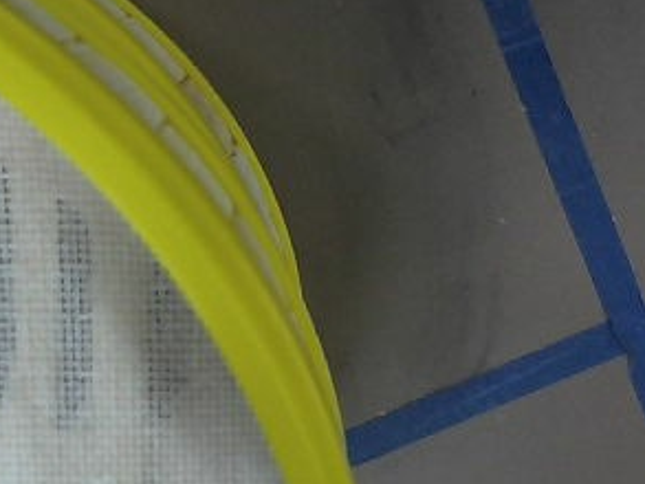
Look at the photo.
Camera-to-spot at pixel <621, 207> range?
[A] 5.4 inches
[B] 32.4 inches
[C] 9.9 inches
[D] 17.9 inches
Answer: [C]
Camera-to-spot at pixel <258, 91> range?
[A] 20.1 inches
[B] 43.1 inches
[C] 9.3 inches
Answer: [C]
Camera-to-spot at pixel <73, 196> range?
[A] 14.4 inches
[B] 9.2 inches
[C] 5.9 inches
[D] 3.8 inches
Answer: [C]
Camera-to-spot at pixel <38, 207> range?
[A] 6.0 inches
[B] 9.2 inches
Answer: [A]
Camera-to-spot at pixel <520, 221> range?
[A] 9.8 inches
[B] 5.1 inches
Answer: [A]
